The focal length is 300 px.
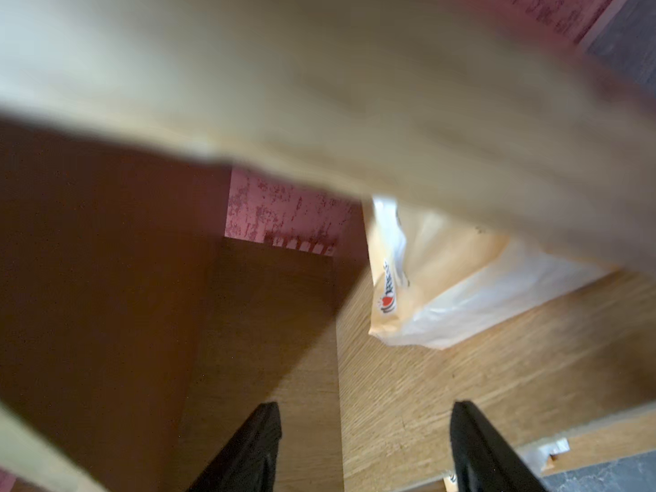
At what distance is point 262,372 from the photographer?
1.017 feet

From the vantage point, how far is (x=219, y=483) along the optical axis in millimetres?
66

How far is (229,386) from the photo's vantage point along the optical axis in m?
0.294

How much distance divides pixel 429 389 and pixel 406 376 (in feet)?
0.089

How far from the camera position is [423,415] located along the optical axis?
0.175 m

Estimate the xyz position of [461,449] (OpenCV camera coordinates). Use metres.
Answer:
(0.037, 0.052, 0.079)

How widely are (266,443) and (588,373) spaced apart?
10.6cm

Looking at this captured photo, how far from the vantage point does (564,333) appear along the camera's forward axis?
0.339 ft

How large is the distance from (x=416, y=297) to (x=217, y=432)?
23.5 centimetres

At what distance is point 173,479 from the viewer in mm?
242

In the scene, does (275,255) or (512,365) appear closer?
(512,365)

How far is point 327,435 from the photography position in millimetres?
288

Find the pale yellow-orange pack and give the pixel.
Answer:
(425, 274)

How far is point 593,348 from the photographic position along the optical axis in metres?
0.094

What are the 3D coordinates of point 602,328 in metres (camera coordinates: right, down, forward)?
(0.092, 0.026, 0.092)

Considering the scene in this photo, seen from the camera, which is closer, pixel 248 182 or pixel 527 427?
pixel 527 427

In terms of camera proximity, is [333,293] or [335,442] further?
[333,293]

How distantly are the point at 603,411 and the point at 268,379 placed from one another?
0.273 metres
